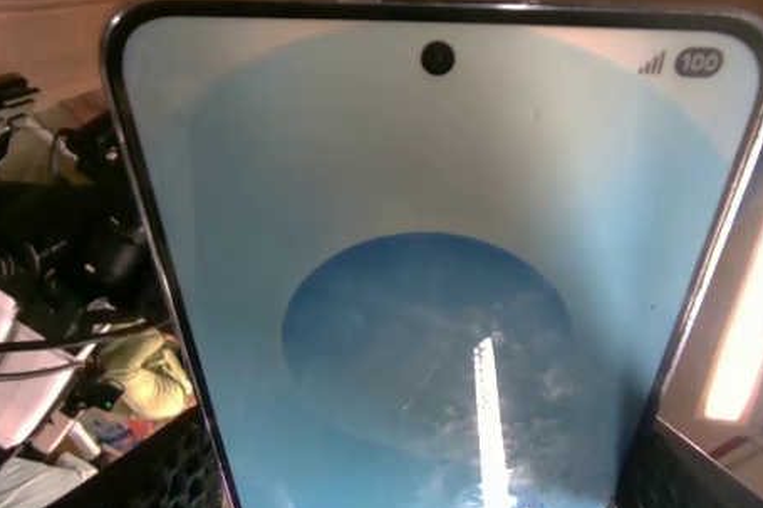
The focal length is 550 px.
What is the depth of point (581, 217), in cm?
6.3
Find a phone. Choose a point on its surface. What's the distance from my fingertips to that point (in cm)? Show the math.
Where the fingertips would meet: at (418, 435), depth ≈ 9.5 cm
Phone: at (440, 175), depth ≈ 6.2 cm
Ahead = object depth − fingertip depth = 6.2 − 9.5 = -3.3 cm
Right of the fingertips ≈ 0.3 cm
Down from the fingertips ≈ -4.1 cm
Total distance = √(ahead² + right² + down²) = √((-3.3)² + 0.3² + (-4.1)²) = 5.3 cm
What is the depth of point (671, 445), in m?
0.078
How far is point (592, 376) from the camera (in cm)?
7.6
